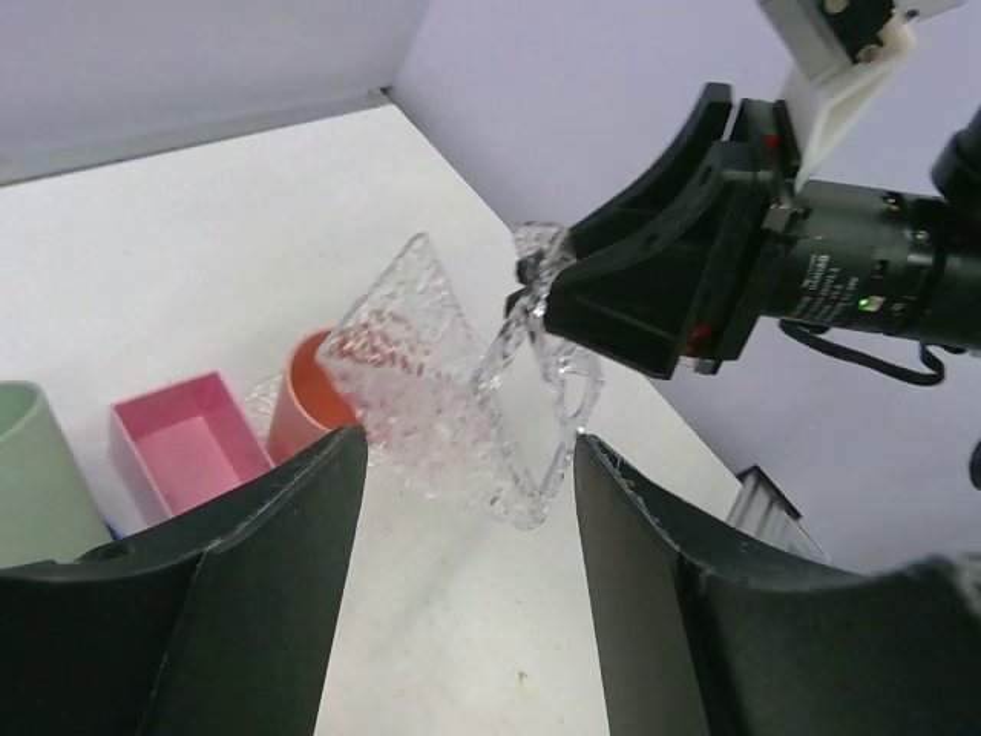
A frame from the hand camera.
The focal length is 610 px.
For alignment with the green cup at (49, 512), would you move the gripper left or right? left
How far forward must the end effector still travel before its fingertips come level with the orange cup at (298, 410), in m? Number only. 0.14
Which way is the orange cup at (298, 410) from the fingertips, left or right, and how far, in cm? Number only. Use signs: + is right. -12
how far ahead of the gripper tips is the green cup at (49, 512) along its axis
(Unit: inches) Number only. 2
